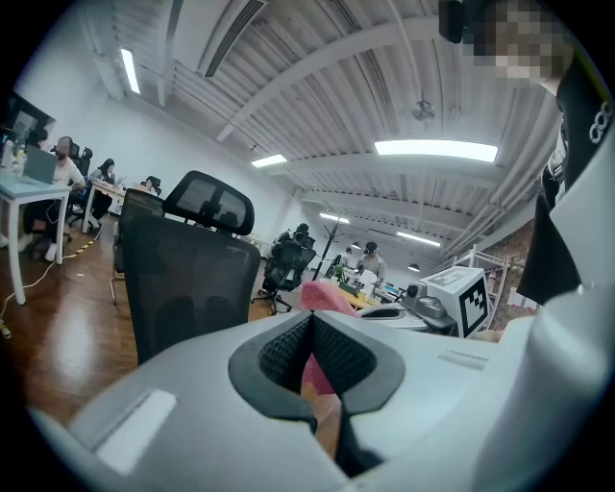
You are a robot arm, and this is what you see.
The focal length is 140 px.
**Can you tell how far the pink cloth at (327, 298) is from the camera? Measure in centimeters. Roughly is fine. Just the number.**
17

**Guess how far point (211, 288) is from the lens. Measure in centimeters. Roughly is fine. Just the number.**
45

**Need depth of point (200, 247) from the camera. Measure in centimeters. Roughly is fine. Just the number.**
43

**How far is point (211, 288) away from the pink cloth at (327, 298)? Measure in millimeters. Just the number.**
475

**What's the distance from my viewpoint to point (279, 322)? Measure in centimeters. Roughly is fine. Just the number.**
9

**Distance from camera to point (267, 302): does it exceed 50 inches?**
yes

